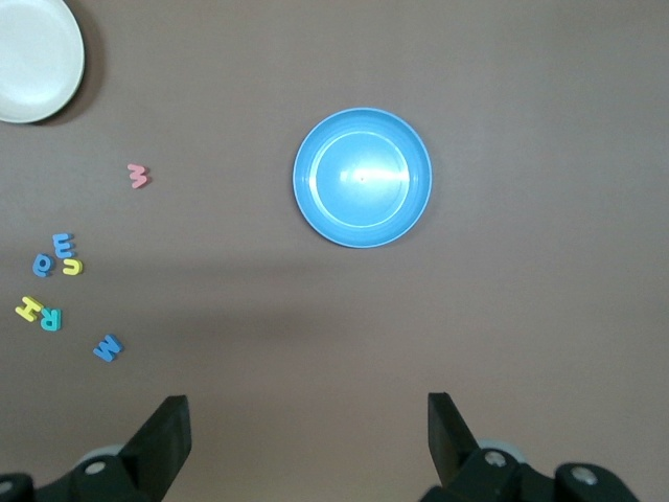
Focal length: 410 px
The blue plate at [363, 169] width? Somewhere near 19.5 cm.
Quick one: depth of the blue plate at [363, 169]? 59.0 cm or so.
